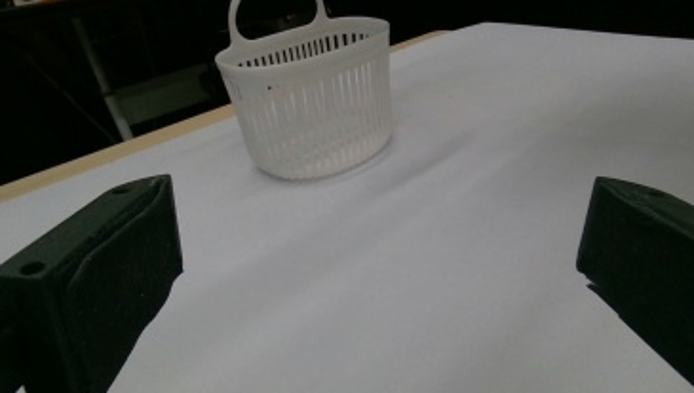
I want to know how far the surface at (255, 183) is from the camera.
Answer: 33.2 centimetres
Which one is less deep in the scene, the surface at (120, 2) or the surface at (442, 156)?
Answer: the surface at (442, 156)
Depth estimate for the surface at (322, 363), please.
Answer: 19.0 centimetres
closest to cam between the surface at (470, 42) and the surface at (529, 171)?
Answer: the surface at (529, 171)
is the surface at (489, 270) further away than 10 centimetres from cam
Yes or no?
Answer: yes
